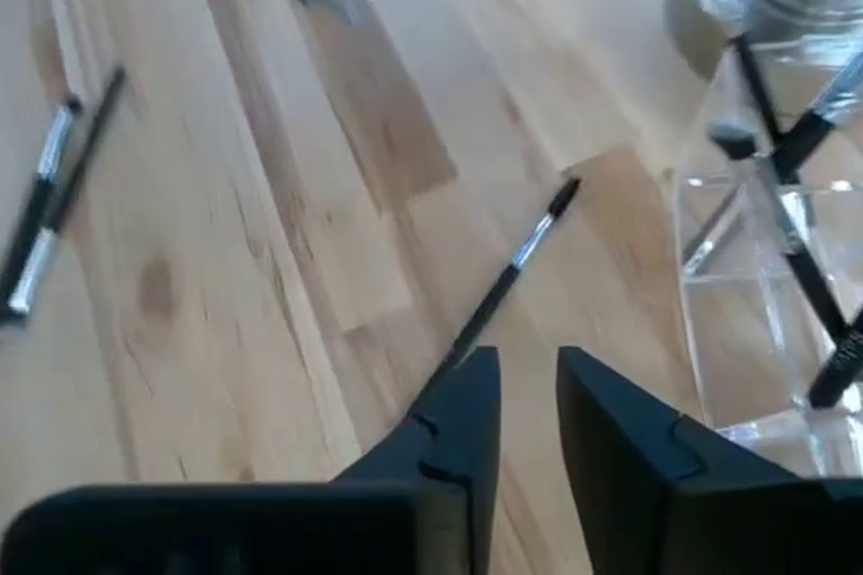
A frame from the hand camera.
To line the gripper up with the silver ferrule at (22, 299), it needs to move 22.7 cm to the left.
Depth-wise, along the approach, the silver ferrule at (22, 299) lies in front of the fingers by 13.5 cm.
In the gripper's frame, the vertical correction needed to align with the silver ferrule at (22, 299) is 4.4 cm down.
